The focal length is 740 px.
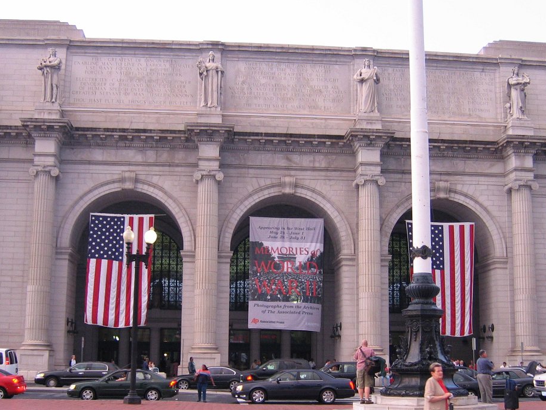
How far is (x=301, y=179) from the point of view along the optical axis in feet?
142

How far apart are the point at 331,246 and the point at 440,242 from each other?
9.10 m

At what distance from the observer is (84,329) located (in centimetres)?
4684

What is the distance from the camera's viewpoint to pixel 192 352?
130ft

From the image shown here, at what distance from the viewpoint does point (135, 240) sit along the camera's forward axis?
135 feet

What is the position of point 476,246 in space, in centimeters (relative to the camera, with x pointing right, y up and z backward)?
(1267, -256, -4580)

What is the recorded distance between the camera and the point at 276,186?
42996 mm

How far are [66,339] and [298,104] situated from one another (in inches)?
754

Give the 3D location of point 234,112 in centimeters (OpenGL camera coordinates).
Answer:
(-229, 541, -4360)

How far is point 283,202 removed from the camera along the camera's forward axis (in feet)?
147

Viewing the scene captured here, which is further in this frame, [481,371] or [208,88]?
[208,88]

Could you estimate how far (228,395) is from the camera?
33572mm

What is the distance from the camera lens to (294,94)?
44556 mm

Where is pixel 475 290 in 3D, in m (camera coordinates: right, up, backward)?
(13.34, -5.63, -48.42)

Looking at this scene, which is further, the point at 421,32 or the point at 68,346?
the point at 68,346

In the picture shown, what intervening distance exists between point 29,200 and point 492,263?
2706 cm

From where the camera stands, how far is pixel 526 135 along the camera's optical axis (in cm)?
4286

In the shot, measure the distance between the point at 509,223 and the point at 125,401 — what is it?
26.7m

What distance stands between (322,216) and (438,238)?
22.9 feet

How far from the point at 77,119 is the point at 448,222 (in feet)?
77.6

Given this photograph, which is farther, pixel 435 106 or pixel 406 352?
pixel 435 106
